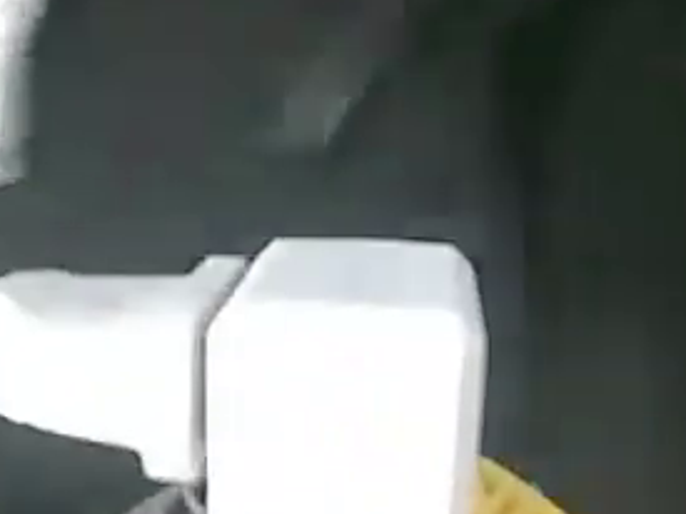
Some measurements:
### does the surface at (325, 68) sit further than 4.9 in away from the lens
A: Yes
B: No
A

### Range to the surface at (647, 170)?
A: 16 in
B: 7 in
B

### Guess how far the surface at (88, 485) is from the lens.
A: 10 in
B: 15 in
A

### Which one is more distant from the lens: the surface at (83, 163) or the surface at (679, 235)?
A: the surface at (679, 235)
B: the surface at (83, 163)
B

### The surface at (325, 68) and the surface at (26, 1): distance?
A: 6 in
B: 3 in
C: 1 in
B

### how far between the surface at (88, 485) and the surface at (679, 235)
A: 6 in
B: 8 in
A

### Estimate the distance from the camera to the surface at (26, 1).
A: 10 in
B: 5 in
A

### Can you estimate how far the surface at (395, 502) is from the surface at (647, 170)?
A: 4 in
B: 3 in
A

